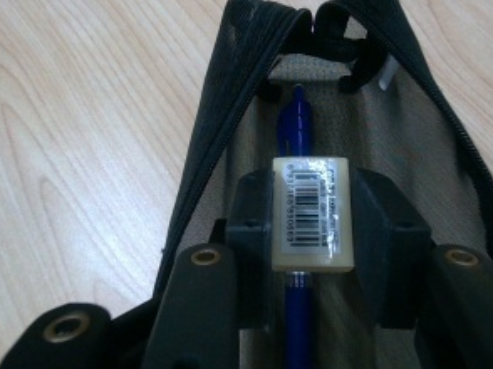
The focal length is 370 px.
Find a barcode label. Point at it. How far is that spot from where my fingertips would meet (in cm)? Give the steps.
Where the fingertips would meet: at (305, 205), depth ≈ 11.2 cm
Barcode label: at (309, 215), depth ≈ 10.3 cm
Ahead = object depth - fingertip depth = 10.3 - 11.2 = -0.9 cm
Right of the fingertips ≈ 0.1 cm
Down from the fingertips ≈ 0.2 cm
Straight-line distance = √(ahead² + right² + down²) = √((-0.9)² + 0.1² + 0.2²) = 0.9 cm
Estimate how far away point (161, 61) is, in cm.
19.4
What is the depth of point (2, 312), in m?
0.163
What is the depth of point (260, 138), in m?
0.179
